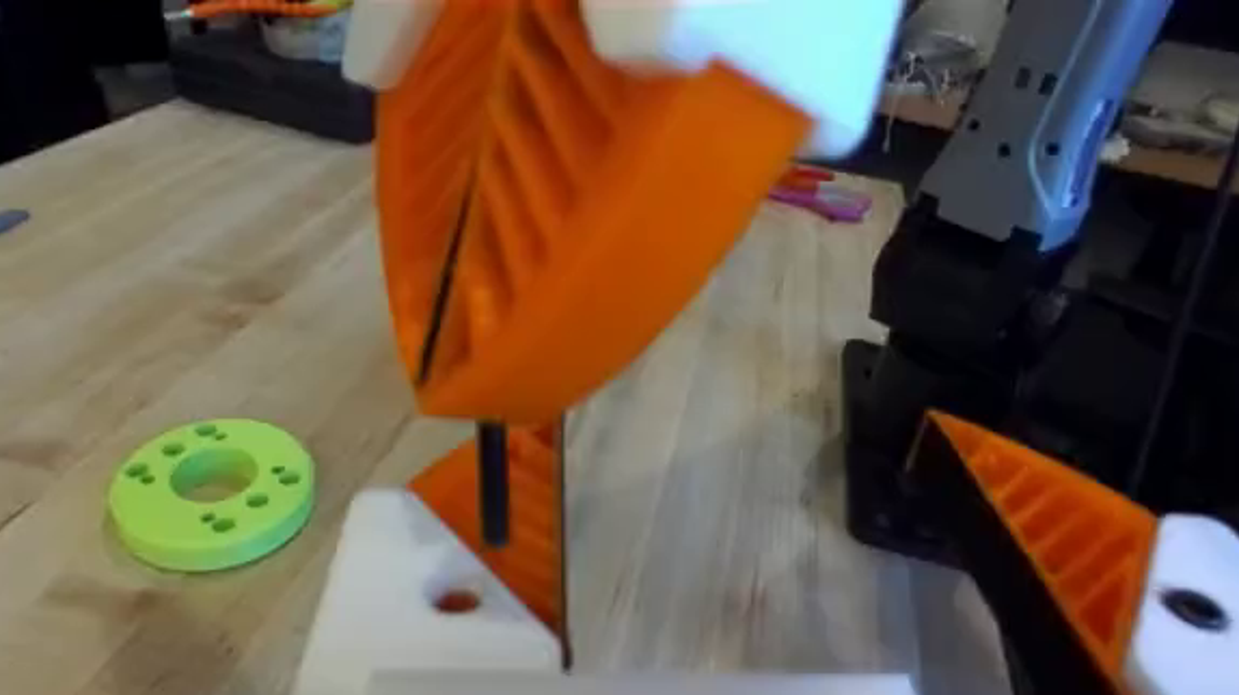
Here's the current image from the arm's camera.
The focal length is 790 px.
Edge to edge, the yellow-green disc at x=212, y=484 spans 90 mm.
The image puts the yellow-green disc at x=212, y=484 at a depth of 388 mm.
